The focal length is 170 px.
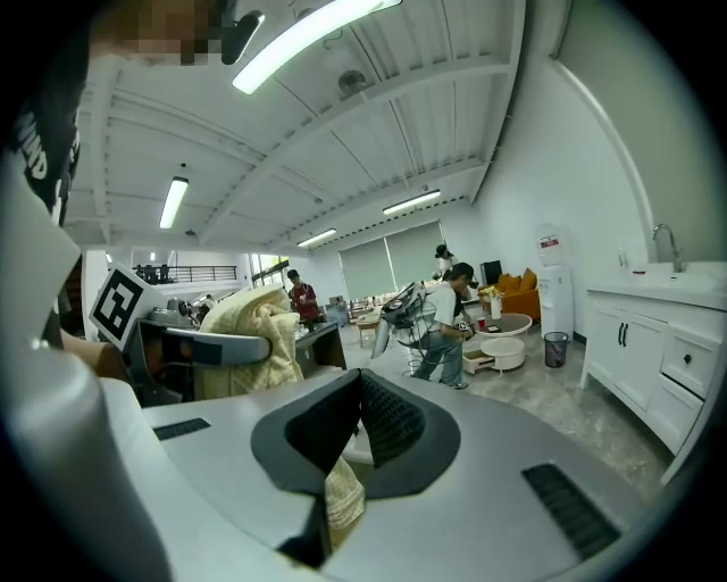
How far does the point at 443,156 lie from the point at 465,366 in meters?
3.080

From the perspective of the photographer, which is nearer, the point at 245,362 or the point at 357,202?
the point at 245,362

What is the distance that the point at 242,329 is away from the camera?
0.498 ft

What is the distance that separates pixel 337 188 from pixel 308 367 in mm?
2867

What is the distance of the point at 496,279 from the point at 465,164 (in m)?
2.493

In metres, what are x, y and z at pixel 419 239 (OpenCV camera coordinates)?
(1.551, -1.374, 4.576)

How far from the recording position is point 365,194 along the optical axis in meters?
3.183

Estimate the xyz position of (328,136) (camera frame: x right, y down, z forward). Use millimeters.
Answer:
(-424, -1825, 1655)

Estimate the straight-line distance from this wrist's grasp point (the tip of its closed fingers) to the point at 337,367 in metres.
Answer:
2.046

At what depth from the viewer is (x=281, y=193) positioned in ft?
8.319

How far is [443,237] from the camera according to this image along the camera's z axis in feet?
14.215

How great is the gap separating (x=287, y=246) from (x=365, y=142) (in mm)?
3528

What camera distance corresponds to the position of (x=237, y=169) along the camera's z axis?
5.495ft

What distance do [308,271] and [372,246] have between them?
7.397ft

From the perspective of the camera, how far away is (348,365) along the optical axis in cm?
236.3

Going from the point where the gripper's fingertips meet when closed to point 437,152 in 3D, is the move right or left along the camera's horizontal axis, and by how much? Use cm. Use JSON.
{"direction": "right", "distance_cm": 117.9}

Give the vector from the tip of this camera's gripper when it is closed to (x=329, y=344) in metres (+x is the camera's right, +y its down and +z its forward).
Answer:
(-0.394, 0.611, 1.839)

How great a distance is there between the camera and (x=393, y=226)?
4.749 m

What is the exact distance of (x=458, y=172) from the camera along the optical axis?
243.1cm

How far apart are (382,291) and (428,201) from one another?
8.831 feet

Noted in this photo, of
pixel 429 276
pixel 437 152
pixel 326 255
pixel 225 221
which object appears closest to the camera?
pixel 437 152

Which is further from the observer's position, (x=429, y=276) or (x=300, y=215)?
(x=429, y=276)

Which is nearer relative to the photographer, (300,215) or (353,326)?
(300,215)

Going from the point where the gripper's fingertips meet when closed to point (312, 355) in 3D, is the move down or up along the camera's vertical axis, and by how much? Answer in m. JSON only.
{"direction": "down", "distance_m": 0.759}

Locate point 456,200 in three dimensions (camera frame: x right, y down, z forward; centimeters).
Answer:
(250.5, -239.6, 407.0)

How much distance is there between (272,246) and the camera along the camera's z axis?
4273 millimetres

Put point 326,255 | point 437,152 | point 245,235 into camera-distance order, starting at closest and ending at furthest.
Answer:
point 437,152 → point 245,235 → point 326,255
